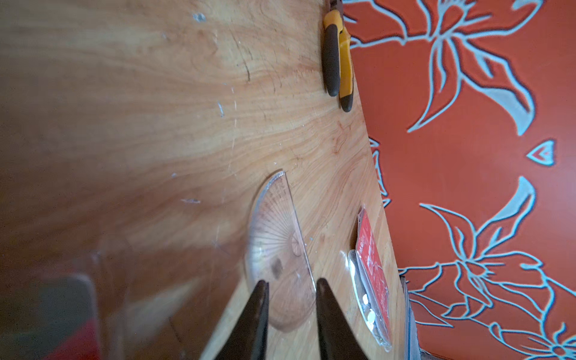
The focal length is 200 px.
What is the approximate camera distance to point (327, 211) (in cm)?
19.7

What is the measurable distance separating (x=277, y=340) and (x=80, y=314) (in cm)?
9.7

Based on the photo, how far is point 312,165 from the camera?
0.18 meters

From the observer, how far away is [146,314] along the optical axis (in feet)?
0.22

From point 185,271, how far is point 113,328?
0.078 ft

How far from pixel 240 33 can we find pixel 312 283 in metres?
0.17

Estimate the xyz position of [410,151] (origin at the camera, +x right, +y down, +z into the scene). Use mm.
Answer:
(254, -45, 432)

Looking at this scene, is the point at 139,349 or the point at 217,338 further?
the point at 217,338

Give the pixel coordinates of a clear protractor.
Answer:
(274,237)

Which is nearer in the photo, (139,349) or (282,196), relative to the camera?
(139,349)

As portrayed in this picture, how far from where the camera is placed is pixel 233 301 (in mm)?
97

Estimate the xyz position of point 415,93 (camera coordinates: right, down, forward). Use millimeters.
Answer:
(240, -148, 392)

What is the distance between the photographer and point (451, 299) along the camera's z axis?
508 millimetres

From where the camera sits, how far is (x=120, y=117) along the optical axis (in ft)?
0.23

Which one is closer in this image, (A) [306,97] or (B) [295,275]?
(B) [295,275]

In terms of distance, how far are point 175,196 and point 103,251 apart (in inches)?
1.04

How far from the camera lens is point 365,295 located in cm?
25.5

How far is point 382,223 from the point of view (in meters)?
0.39
